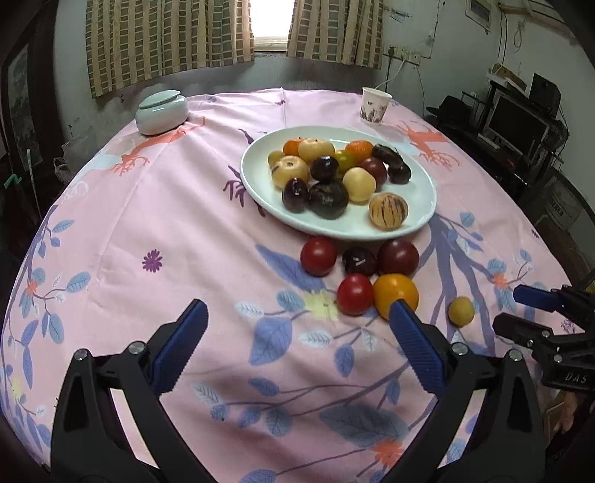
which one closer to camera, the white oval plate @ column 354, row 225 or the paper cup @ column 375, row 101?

Should be the white oval plate.

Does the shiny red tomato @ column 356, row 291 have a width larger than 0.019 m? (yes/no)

yes

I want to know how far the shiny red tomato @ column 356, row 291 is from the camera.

That's 0.168 m.

